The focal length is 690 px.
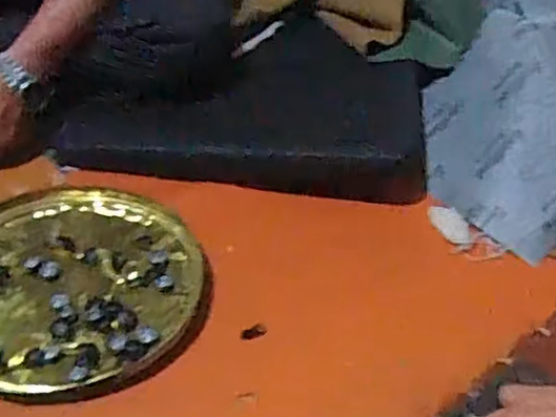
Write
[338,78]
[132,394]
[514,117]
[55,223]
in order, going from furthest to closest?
[338,78] > [514,117] > [55,223] > [132,394]

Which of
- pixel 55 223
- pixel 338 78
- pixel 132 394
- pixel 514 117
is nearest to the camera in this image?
pixel 132 394

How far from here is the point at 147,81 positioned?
81.7 centimetres

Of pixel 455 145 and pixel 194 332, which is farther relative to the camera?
pixel 455 145

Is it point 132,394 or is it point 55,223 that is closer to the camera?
point 132,394

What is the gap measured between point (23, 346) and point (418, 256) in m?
0.408

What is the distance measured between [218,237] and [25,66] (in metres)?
0.289

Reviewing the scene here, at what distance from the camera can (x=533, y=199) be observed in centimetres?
76.0

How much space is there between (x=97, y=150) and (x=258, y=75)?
0.223 m

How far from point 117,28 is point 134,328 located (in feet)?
1.185

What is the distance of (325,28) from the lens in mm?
929

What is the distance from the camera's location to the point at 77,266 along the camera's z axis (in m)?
0.685

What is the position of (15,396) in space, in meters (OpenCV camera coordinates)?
(-0.217, 0.155, 0.565)

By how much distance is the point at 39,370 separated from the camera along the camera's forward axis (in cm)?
58.7

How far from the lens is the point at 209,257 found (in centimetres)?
71.1

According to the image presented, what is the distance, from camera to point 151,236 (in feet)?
2.350

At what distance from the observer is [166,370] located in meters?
0.605

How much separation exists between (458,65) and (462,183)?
182 millimetres

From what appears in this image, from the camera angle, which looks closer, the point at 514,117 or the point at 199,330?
the point at 199,330

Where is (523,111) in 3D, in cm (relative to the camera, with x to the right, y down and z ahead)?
(28.2, -11.1, 80.3)

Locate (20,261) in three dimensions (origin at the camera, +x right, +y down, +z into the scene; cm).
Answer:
(-25.6, 5.2, 68.1)

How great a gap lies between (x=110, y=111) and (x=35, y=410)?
1.235 feet

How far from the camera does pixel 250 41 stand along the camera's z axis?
912mm
